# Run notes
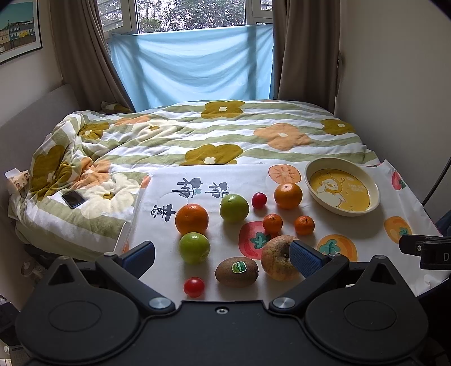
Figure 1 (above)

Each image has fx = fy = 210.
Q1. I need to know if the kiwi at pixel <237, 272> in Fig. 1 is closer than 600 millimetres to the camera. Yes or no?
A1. yes

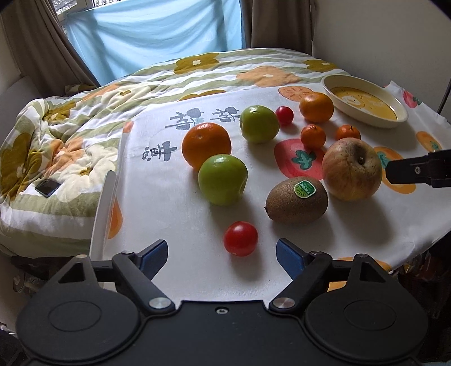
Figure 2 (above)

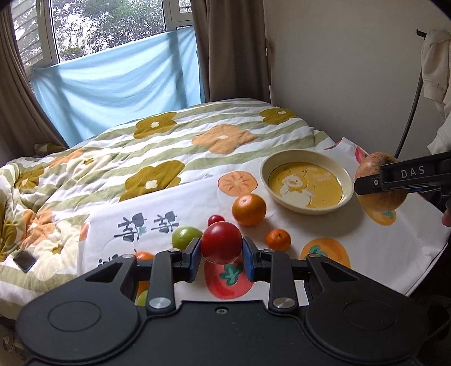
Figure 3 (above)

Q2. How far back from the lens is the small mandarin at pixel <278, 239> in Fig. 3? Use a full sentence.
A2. The depth of the small mandarin at pixel <278, 239> in Fig. 3 is 303 millimetres.

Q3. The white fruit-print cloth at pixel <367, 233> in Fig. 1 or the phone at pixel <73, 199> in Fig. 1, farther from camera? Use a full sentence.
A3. Of the white fruit-print cloth at pixel <367, 233> in Fig. 1 and the phone at pixel <73, 199> in Fig. 1, the more remote from the camera is the phone.

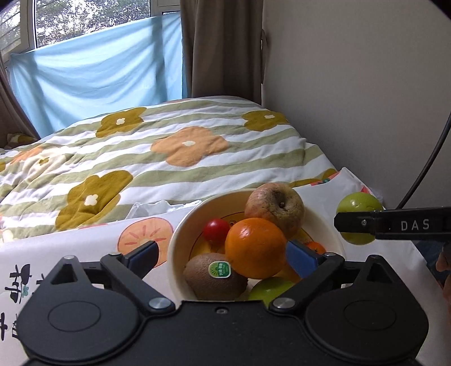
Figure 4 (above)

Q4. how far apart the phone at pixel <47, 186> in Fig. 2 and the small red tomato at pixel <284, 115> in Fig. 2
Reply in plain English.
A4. Straight-line distance, the phone at pixel <47, 186> in Fig. 2 to the small red tomato at pixel <284, 115> in Fig. 2: 798 millimetres.

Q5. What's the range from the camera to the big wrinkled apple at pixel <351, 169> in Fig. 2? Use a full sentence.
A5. Measured from the camera, the big wrinkled apple at pixel <351, 169> in Fig. 2 is 176 millimetres away.

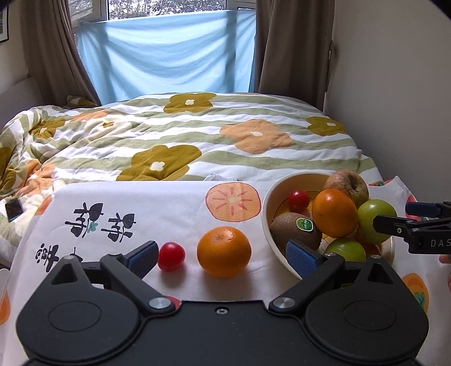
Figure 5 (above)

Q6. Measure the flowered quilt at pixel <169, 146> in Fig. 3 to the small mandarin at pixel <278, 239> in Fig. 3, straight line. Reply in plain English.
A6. Straight-line distance, the flowered quilt at pixel <169, 146> in Fig. 3 to the small mandarin at pixel <278, 239> in Fig. 3: 794 millimetres.

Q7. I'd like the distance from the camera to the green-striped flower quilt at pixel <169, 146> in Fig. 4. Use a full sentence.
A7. From the lens, the green-striped flower quilt at pixel <169, 146> in Fig. 4 is about 766 millimetres away.

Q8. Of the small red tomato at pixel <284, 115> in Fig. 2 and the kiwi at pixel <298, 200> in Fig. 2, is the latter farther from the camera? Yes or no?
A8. no

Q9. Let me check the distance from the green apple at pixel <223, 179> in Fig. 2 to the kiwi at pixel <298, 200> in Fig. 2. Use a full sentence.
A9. The segment joining the green apple at pixel <223, 179> in Fig. 2 and the kiwi at pixel <298, 200> in Fig. 2 has a length of 74 millimetres.

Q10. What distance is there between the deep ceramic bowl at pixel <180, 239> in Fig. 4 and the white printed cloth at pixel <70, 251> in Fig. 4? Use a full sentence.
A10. Measured in 3D, the distance from the deep ceramic bowl at pixel <180, 239> in Fig. 4 to the white printed cloth at pixel <70, 251> in Fig. 4 is 176 millimetres.

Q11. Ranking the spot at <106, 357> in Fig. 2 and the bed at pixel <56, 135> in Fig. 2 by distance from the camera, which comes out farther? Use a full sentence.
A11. As for the spot at <106, 357> in Fig. 2 and the bed at pixel <56, 135> in Fig. 2, the farther away is the bed at pixel <56, 135> in Fig. 2.

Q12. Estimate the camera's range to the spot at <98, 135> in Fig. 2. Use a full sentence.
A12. The distance from the camera to the spot at <98, 135> in Fig. 2 is 742 millimetres.

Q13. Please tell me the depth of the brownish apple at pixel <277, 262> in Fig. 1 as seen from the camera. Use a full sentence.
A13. The range from the camera to the brownish apple at pixel <277, 262> in Fig. 1 is 280 millimetres.

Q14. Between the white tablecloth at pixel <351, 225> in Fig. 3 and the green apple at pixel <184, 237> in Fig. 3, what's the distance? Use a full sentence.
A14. The vector from the white tablecloth at pixel <351, 225> in Fig. 3 to the green apple at pixel <184, 237> in Fig. 3 has a length of 299 millimetres.

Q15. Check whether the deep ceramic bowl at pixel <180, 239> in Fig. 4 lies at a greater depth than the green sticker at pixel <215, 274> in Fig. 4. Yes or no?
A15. yes

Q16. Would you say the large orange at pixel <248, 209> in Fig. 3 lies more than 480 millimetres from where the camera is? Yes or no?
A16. no

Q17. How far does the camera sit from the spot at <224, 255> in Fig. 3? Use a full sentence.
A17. The spot at <224, 255> in Fig. 3 lies at roughly 138 millimetres from the camera.

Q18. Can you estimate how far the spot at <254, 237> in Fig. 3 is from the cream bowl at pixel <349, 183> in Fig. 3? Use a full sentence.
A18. Measured point to point, the cream bowl at pixel <349, 183> in Fig. 3 and the spot at <254, 237> in Fig. 3 are 232 millimetres apart.

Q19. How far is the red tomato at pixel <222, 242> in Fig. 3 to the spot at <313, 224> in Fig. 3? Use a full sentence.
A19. Taking depth into account, the red tomato at pixel <222, 242> in Fig. 3 and the spot at <313, 224> in Fig. 3 are 268 millimetres apart.

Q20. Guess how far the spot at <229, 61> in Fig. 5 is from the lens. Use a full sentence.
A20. Seen from the camera, the spot at <229, 61> in Fig. 5 lies at a depth of 1283 millimetres.

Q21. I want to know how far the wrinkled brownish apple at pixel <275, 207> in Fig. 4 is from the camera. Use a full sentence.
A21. The distance from the camera to the wrinkled brownish apple at pixel <275, 207> in Fig. 4 is 221 millimetres.

